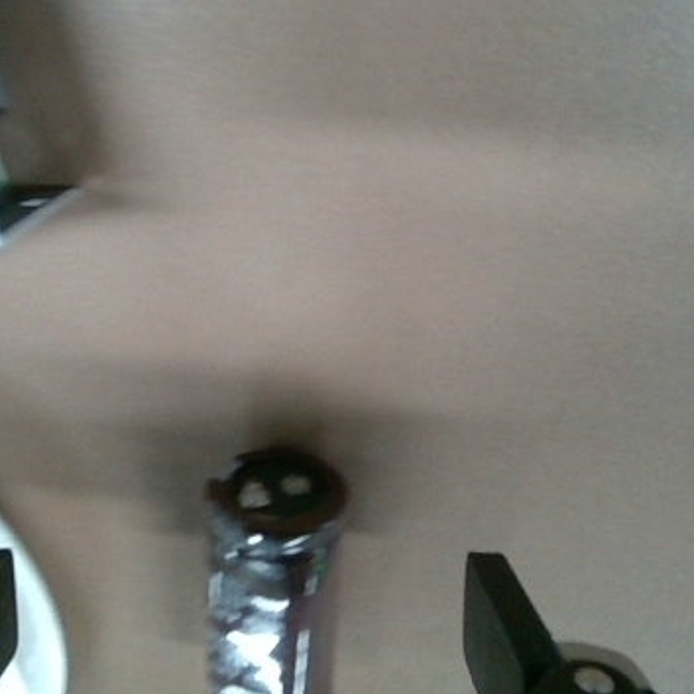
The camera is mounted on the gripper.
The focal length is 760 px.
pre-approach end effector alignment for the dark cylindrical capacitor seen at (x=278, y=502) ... 1 cm right / 2 cm up
